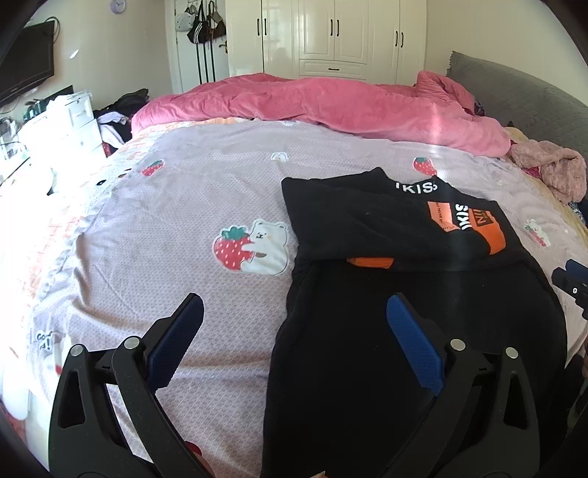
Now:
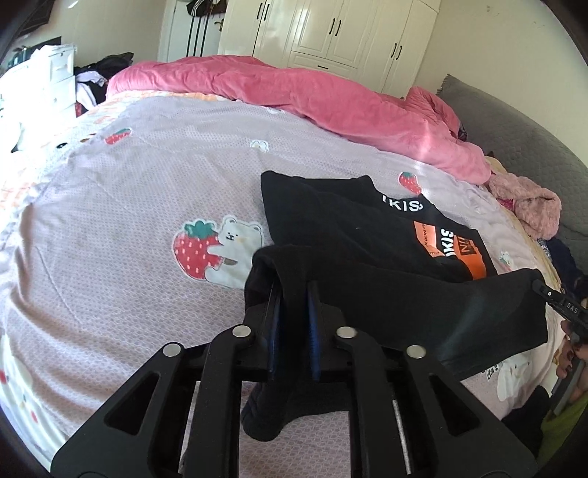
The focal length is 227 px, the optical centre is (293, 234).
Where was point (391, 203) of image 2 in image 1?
[405, 188]
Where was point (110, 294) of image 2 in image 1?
[163, 290]
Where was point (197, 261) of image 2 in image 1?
[233, 257]
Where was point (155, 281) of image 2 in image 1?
[200, 276]
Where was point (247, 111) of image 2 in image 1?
[265, 128]
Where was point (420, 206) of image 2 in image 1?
[434, 187]
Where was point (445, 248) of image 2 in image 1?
[461, 222]
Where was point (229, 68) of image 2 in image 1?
[241, 90]
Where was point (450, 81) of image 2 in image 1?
[456, 58]
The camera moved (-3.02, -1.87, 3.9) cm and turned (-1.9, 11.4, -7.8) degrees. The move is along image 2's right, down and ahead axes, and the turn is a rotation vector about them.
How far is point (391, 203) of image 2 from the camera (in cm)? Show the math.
In image 1: (405, 188)
Lens distortion: too large to triangulate
Depth by eye ≈ 33.7 cm
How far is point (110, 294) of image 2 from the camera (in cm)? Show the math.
In image 1: (163, 290)
Lens distortion: too large to triangulate
Depth by eye ≈ 13.7 cm
